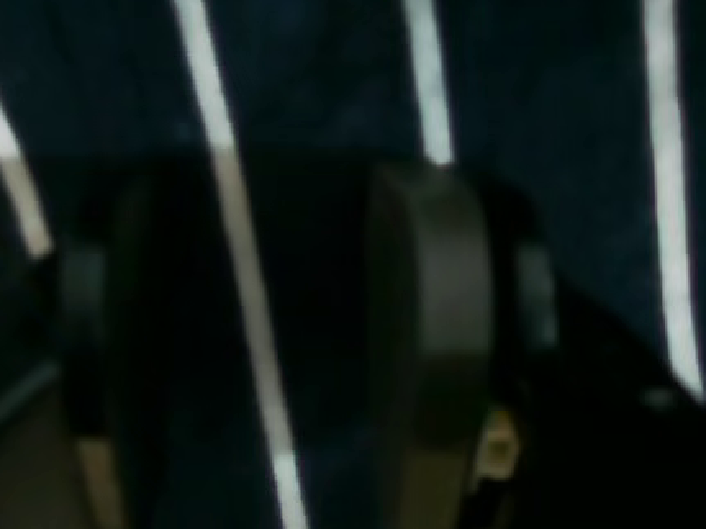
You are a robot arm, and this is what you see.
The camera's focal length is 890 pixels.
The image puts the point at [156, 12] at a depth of 11.0 centimeters.
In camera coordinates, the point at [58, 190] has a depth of 11.6 centimeters.
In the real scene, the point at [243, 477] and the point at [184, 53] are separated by 5.9 centimeters, point to point.
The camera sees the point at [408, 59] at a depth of 11.2 centimeters.
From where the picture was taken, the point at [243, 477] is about 12.5 centimeters away.
